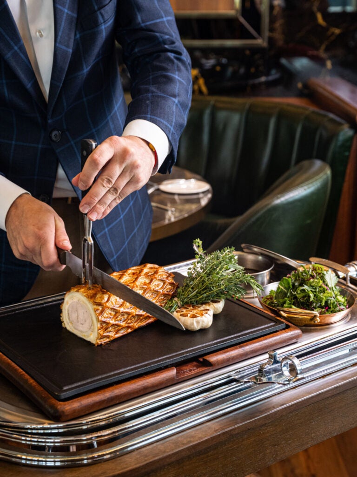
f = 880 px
camera depth of the sliced wellington portion located at (113,310): 4 feet
closest to lens, the white ceramic plate located at (183,186) or the metal serving utensil located at (87,223): the metal serving utensil
distance camera to the white shirt cuff located at (150,137): 5 feet
